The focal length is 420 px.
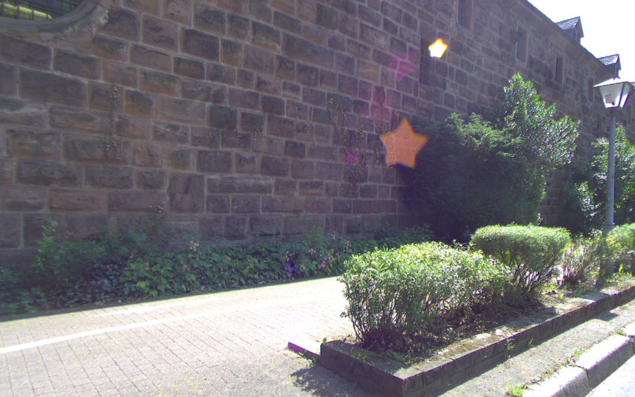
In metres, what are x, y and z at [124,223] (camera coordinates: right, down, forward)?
(-2.89, 0.36, 6.21)

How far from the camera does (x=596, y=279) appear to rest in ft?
21.5

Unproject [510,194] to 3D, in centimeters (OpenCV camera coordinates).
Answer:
(547, -11, 1178)

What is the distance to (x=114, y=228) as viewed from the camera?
615 centimetres

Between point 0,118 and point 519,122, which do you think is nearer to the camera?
point 0,118

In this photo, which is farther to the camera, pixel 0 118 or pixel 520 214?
pixel 520 214

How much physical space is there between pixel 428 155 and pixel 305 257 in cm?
523

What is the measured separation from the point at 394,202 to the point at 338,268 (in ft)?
13.4

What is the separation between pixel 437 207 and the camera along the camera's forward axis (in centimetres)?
1112

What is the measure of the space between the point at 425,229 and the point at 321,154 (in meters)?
3.04

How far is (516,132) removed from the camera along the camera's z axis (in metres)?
11.5

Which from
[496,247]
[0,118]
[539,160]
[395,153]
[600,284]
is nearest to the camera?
[496,247]

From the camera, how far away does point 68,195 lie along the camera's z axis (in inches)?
242

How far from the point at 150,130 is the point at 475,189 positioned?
8096 mm

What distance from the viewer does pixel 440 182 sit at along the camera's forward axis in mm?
11164

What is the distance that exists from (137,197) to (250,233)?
2229mm

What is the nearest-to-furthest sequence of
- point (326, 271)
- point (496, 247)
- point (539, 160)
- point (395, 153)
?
point (496, 247) → point (326, 271) → point (395, 153) → point (539, 160)

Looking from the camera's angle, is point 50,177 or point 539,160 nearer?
point 50,177

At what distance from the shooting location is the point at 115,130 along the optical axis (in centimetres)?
657

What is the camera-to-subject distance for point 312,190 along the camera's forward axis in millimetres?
9225

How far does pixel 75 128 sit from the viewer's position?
623cm

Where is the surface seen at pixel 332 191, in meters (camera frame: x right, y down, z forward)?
(0.36, -0.16, 9.61)

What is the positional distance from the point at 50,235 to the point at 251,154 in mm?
3647
